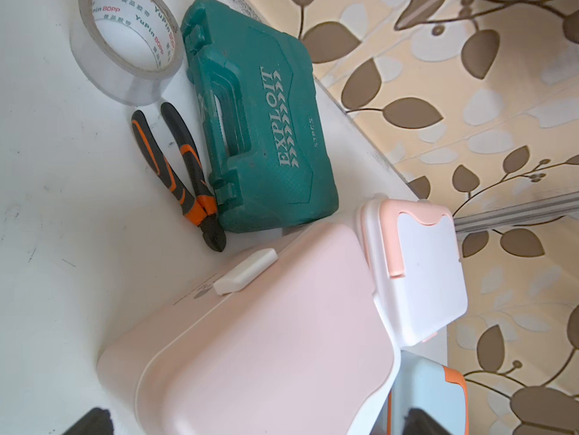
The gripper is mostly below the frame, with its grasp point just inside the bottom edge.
Relative to the gripper, where exactly is the tape roll: left/right, above/below, ahead/behind?
Measured from the fingertips in the gripper frame, the tape roll lies 5.6 in left, 5.8 in up and 12.7 in forward.
Determine the lateral and vertical displacement of the end effector required to align it with the green case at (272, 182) in the end effector's frame.
Lining the jaws up with the green case requires a translation of 0.7 in right and 0.1 in up.
How far to the side of the end effector does the pliers lie?
Laterally, the pliers lie away from the gripper tips by 2.5 in left.
Along the gripper's axis, how far is the green case ahead of the jaws?
In the gripper's forward direction, the gap from the tips to the green case measures 11.2 in.
